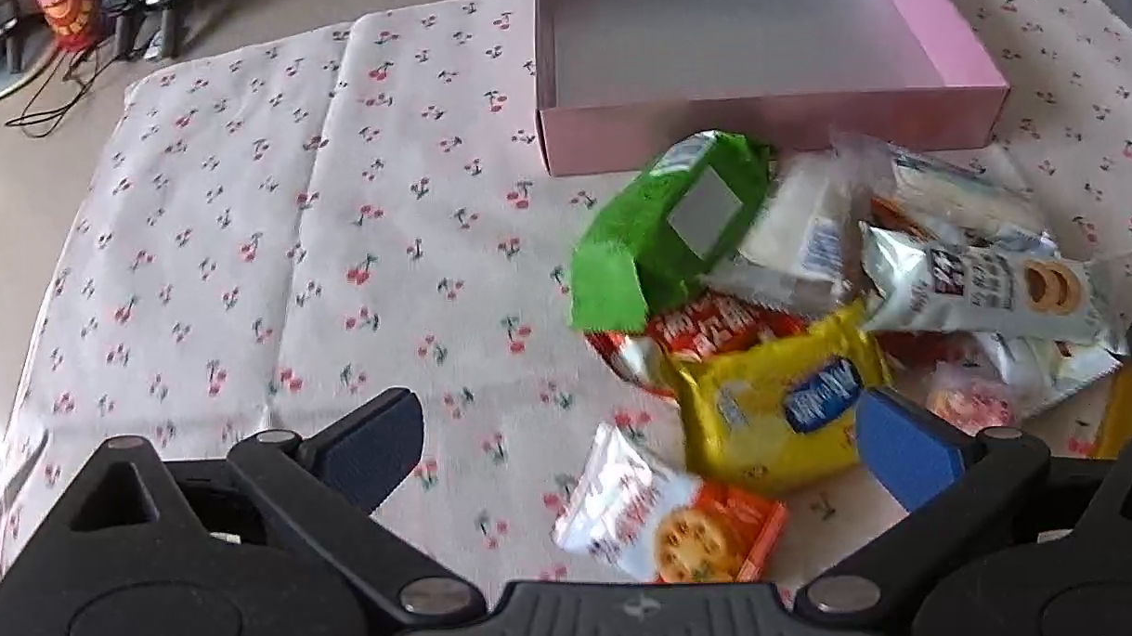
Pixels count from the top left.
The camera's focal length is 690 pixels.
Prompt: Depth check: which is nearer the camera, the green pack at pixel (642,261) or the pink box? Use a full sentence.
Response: For the green pack at pixel (642,261) versus the pink box, closer to the camera is the green pack.

